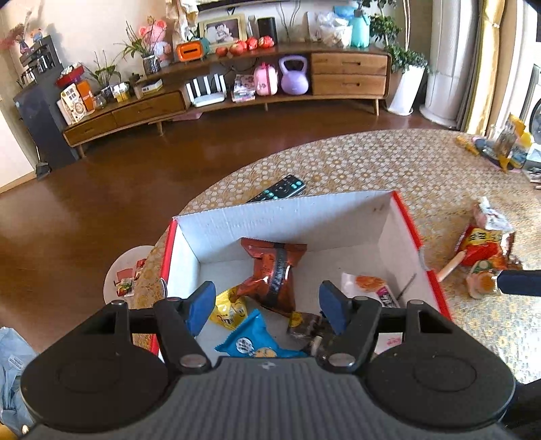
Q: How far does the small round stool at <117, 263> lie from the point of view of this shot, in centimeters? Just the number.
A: 76.2
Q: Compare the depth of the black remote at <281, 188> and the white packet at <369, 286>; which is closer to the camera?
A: white packet
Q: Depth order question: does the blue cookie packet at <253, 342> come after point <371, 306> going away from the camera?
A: yes
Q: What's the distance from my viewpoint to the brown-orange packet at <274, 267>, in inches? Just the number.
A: 11.5
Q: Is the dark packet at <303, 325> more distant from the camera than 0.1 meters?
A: yes
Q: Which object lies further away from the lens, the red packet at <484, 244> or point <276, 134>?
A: point <276, 134>
